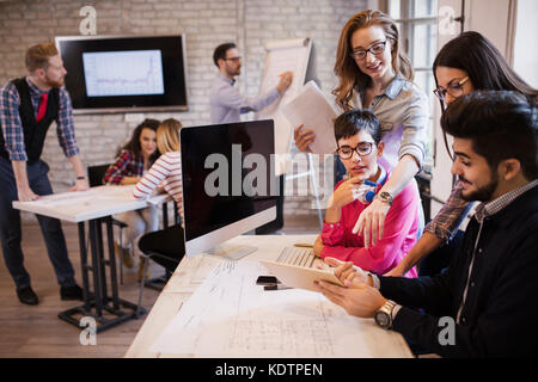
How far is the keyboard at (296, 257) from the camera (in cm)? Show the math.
Opposite edges: (279, 254), (315, 259)
Real size parallel to the image plane ~ 13.2 cm
Apparent size = sqrt((315 - 279)**2 + (259 - 254)**2) = 36 px
Focal length ~ 460 px
Depth = focal length * real size / apparent size = 460 * 13.2 / 36 = 168.7 cm
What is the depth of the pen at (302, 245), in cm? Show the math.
Opposite edges: (293, 244), (313, 246)
Real size parallel to the image plane ~ 7.6 cm
Apparent size = sqrt((313 - 293)**2 + (246 - 244)**2) = 20 px
Depth = focal length * real size / apparent size = 460 * 7.6 / 20 = 174.8 cm
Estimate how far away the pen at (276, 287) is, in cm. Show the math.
Opposite edges: (264, 289), (291, 287)
Real size parallel to the image plane ~ 8.1 cm
Apparent size = sqrt((291 - 264)**2 + (289 - 287)**2) = 27 px
Depth = focal length * real size / apparent size = 460 * 8.1 / 27 = 138.0 cm
